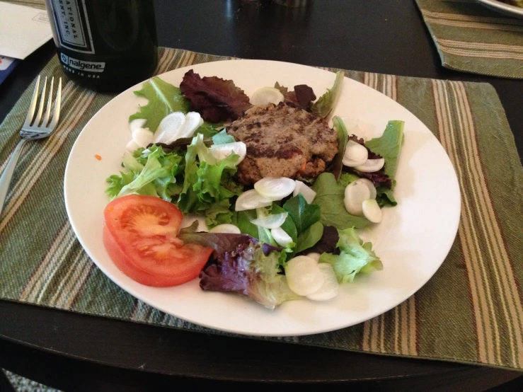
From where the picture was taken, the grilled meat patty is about 444 millimeters away.
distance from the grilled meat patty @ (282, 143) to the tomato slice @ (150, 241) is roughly 129 millimeters
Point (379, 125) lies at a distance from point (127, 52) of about 223 millimeters.
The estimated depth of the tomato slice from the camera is 375 millimeters.
